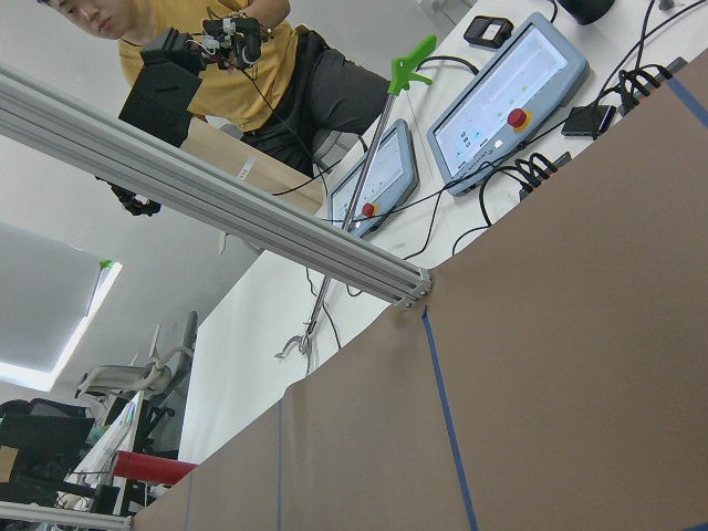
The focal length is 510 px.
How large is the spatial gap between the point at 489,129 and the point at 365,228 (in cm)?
34.8

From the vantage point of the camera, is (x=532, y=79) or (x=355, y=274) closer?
(x=355, y=274)

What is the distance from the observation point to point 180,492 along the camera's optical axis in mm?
1217

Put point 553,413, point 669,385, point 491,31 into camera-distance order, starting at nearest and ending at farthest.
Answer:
point 669,385, point 553,413, point 491,31

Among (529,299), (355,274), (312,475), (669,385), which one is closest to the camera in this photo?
(669,385)

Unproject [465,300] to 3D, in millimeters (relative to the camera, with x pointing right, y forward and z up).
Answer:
(145, 675, -48)

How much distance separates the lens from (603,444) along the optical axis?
0.464 metres

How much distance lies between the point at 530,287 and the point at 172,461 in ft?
3.886

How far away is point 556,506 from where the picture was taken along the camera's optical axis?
47.8 cm

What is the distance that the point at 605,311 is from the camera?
0.510 metres

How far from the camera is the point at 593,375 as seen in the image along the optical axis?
0.495 m

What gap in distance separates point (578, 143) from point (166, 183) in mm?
577

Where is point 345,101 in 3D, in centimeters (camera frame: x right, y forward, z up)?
(-2.8, 151.1, 48.0)

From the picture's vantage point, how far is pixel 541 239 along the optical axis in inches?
23.98

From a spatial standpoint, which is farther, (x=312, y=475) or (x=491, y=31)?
(x=491, y=31)

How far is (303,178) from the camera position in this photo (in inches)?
56.87

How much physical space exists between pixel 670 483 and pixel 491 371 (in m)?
0.217

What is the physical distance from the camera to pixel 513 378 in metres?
0.569

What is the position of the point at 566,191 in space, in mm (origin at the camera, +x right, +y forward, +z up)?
(250, 604, 85)

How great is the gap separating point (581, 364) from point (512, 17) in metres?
0.771

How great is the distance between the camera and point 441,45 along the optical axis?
1185 mm

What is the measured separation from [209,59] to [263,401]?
81.5 centimetres

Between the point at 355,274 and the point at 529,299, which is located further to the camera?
the point at 355,274
